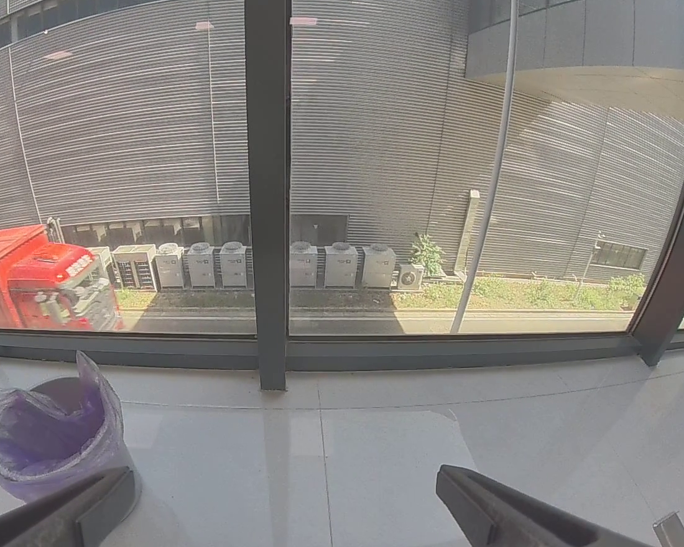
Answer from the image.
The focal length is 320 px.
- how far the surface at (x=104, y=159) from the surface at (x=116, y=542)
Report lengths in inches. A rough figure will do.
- 32 in
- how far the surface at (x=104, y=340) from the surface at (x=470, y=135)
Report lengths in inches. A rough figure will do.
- 43 in
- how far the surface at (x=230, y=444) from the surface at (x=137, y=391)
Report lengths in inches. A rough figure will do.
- 12 in
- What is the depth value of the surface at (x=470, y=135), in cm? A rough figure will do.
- 71 cm
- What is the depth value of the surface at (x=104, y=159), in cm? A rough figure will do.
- 63 cm
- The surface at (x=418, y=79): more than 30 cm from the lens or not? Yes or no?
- yes
